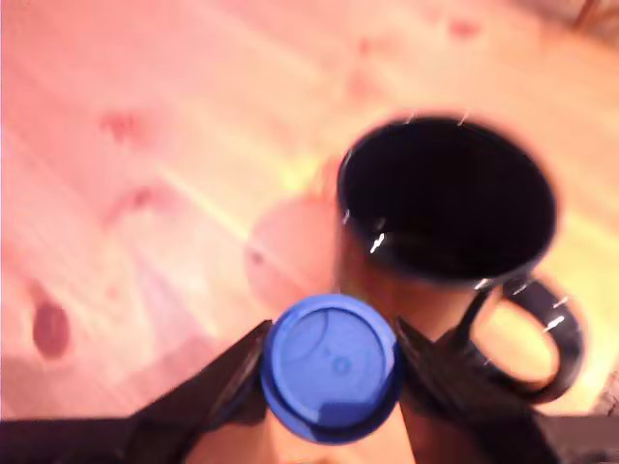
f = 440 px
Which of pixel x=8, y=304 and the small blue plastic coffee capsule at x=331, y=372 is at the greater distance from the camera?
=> Pixel x=8, y=304
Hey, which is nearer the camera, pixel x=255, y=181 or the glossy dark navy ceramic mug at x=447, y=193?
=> The glossy dark navy ceramic mug at x=447, y=193
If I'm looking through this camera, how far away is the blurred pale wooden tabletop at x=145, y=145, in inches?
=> About 12.0 in
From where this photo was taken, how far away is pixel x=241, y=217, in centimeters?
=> About 27.3 cm
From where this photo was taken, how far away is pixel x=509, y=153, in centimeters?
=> About 18.1 cm
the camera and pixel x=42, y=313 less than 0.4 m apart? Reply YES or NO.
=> YES
